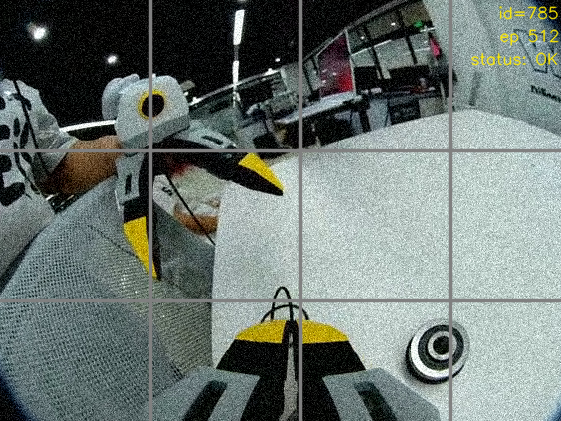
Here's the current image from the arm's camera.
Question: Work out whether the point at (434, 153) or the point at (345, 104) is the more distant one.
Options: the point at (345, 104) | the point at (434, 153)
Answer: the point at (345, 104)

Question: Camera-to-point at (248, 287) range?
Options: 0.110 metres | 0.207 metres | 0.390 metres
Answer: 0.207 metres

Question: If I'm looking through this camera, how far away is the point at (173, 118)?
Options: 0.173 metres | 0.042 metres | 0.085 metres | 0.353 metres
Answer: 0.173 metres

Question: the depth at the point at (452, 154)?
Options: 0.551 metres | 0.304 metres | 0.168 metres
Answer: 0.304 metres

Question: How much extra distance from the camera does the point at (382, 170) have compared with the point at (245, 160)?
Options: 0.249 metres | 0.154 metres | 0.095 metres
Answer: 0.154 metres

